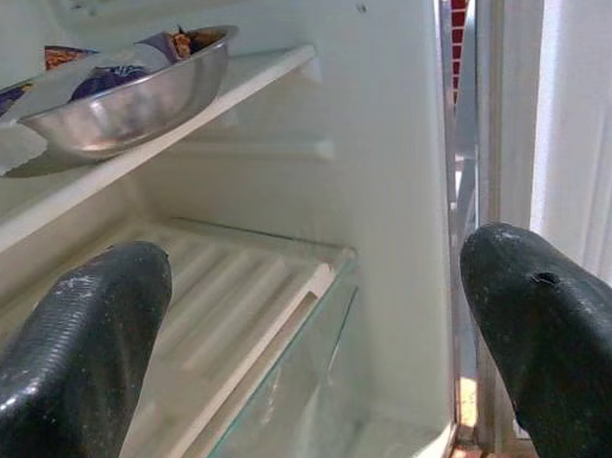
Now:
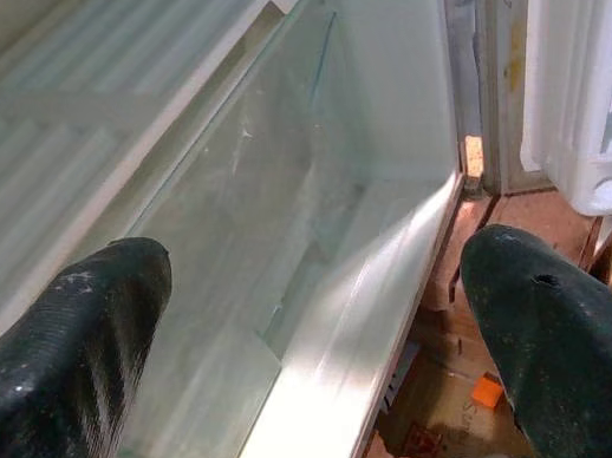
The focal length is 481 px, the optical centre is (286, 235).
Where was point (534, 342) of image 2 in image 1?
on the gripper
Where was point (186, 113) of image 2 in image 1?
[227, 395]
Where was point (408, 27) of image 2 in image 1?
[419, 309]
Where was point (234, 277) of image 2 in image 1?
out of view
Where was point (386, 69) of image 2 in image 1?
[396, 332]
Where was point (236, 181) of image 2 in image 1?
[256, 443]
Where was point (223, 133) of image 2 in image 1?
[254, 407]
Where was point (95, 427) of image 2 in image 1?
on the gripper
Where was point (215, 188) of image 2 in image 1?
[238, 455]
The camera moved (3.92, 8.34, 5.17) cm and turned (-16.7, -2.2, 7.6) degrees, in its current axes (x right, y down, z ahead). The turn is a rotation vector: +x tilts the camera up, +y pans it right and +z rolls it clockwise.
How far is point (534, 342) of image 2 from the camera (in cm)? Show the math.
In image 1: it moves with the camera, so can't triangulate
Estimated depth ≈ 7.6 cm
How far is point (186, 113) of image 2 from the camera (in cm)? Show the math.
In image 1: (227, 395)
Lens distortion: small
Without the rotation = (227, 395) rotated by (16.7, 2.2, -7.6) degrees = (260, 254)
Parallax in y = 254 - 113 = 141 px
Pixels from centre = 254 - 235 = 19 px
Depth = (focal length · move down - pixels from centre · move ahead) / parallax = (481 · 8.34 - 19 · 5.17) / 141 = (4011.54 - 98.23) / 141 = 3913.31 / 141 = 27.8 cm
